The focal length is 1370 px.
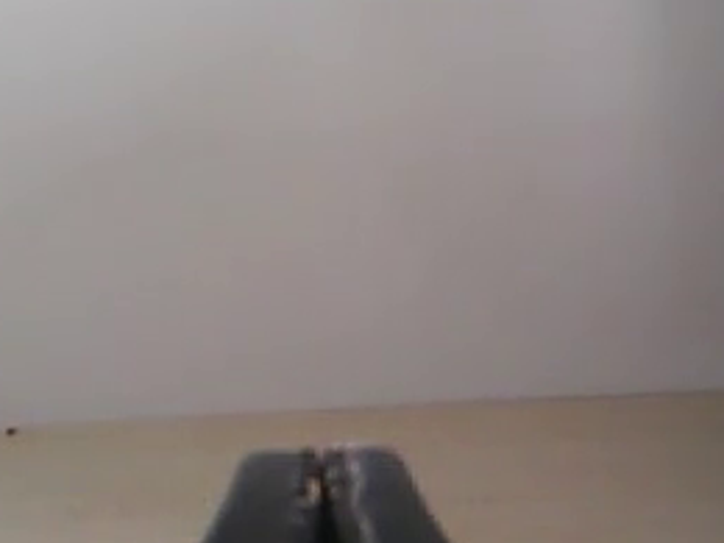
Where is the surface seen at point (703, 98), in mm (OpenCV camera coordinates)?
(157, -80, 636)

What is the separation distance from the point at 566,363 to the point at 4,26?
0.316 m

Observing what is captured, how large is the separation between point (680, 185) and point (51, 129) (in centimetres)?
29.8

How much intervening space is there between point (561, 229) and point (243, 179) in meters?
0.154

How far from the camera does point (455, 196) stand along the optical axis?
2.143ft

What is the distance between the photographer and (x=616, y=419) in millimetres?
664

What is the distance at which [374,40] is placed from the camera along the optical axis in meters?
0.627

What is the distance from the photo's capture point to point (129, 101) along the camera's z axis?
63.7 cm

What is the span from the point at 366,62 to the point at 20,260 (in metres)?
0.195

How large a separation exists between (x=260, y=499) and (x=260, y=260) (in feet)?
1.842

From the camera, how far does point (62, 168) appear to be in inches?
25.53

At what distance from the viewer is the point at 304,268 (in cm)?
66.6

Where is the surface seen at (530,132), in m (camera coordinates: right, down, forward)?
(0.079, -0.065, 0.642)

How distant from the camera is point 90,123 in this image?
641 millimetres

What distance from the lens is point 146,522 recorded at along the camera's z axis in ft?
1.956

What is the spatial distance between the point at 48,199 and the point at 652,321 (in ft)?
0.980

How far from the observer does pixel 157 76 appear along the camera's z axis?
24.91 inches

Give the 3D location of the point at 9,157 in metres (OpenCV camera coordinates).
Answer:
(-0.168, -0.054, 0.646)
